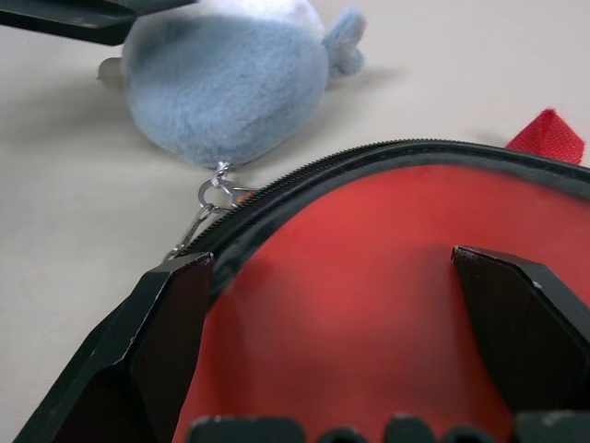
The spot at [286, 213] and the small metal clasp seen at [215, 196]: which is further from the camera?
the small metal clasp seen at [215, 196]
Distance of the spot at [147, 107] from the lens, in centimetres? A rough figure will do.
14 centimetres
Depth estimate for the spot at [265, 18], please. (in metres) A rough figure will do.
0.14 metres
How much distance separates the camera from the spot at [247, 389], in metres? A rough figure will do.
0.09 metres
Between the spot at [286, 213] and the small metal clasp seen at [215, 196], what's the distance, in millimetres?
50 millimetres
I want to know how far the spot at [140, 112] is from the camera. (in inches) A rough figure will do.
6 inches
